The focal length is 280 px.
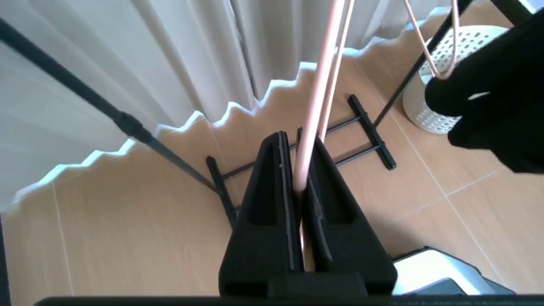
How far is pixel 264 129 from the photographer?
138.0 cm

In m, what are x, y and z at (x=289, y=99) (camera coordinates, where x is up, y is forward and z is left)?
(0.273, 1.426, -0.099)

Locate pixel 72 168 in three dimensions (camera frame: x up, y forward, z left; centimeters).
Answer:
(-8.4, 138.9, 99.6)

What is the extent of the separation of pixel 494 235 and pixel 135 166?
1.649 meters

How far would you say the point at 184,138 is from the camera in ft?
4.589

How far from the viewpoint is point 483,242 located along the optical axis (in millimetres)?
1150

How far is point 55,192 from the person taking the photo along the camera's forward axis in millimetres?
1357

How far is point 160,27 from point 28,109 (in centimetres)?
53.7

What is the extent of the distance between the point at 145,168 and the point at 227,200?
0.454m

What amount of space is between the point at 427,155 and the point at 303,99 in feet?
2.103

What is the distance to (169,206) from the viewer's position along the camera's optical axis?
1.299 meters

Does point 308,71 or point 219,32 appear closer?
point 219,32

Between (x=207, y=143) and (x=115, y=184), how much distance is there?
49.3cm

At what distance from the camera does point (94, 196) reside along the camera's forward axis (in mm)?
1337

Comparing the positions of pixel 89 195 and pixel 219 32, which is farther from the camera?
pixel 89 195

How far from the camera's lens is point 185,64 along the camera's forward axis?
946 mm

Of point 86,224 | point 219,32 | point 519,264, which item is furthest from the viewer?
point 86,224

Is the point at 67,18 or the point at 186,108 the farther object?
the point at 186,108

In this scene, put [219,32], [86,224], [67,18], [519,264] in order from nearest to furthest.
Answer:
1. [67,18]
2. [219,32]
3. [519,264]
4. [86,224]

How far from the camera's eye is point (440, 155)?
4.198ft

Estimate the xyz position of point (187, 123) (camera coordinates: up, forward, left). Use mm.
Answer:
(144, 1399, 416)

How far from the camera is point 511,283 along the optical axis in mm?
1095

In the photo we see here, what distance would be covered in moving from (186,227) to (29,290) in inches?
28.93
